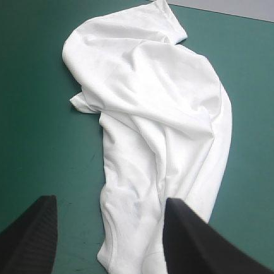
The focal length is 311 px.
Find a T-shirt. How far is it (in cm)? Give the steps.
Position in the image: (158, 114)
Endpoints: (104, 162), (230, 140)
Apparent size = √((230 - 104)² + (162 - 140)²) = 128 px
Actual size ≈ 21.0 cm
Distance = focal length · actual size / apparent size = 311 · 21.0 / 128 = 51.0 cm
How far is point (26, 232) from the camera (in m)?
0.09
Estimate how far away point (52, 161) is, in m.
0.49
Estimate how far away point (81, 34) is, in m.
0.60
